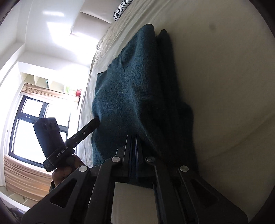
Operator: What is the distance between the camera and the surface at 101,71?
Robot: 0.534 m.
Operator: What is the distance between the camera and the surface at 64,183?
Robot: 0.045 m.
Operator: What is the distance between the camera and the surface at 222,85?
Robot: 0.074 m.
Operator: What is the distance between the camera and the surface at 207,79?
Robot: 0.090 m.
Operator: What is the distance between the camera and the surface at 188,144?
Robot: 0.092 m.
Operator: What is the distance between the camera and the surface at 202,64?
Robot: 0.096 m.
